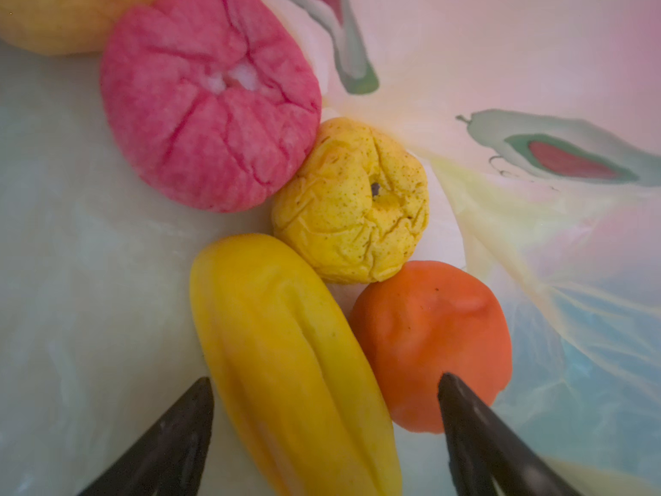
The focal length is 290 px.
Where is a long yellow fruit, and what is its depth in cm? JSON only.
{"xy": [292, 375], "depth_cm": 8.7}
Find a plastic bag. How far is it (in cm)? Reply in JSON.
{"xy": [55, 347], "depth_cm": 9.1}
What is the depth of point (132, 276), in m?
0.11
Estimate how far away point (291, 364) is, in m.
0.09
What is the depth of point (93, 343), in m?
0.10
